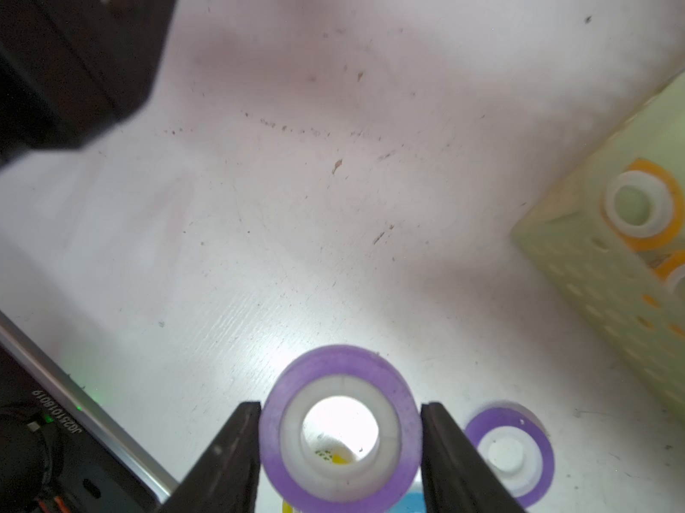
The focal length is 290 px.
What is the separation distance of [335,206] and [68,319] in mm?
207

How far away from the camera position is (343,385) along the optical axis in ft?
0.285

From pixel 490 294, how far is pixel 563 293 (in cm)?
4.3

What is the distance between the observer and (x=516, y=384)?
185 mm

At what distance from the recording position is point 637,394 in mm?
179

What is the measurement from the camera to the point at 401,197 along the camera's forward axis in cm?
19.6

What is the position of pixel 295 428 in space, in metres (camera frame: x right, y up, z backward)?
(-0.014, -0.048, -0.087)

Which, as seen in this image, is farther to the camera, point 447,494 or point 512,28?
point 512,28

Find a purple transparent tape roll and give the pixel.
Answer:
(339, 361)

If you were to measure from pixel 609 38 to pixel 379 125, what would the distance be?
0.533ft

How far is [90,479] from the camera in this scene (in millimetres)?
201

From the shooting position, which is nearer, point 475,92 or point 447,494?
point 447,494

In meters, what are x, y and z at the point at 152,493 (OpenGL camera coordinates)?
(-0.130, -0.151, -0.199)

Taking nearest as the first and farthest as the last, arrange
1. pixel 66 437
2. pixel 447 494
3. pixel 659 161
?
pixel 447 494 < pixel 659 161 < pixel 66 437

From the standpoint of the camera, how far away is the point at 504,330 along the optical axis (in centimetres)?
18.7

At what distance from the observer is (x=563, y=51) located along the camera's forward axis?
19.2 centimetres

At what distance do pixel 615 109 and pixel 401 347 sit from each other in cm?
20.4

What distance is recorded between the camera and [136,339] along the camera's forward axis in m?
0.206
